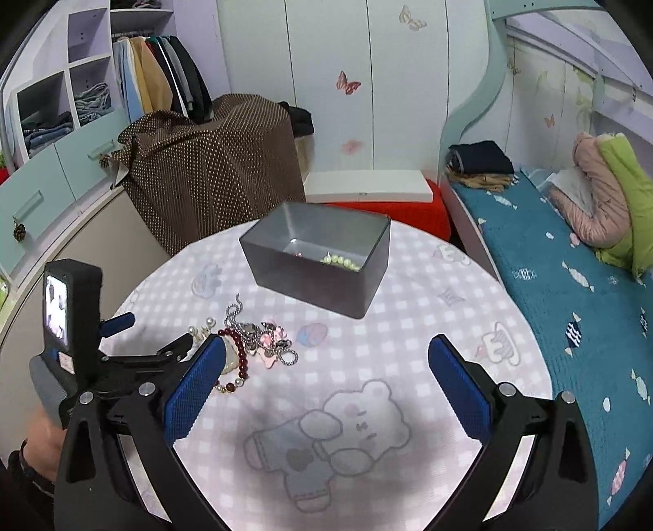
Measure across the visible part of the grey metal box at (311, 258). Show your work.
Actual size ≈ 11.5 cm
Endpoints: (298, 299), (329, 206)
Size in the image = √((329 − 298)² + (299 − 206)²) = 98 px
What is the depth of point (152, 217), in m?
0.777
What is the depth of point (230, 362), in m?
0.221
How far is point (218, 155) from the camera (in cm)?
58.3
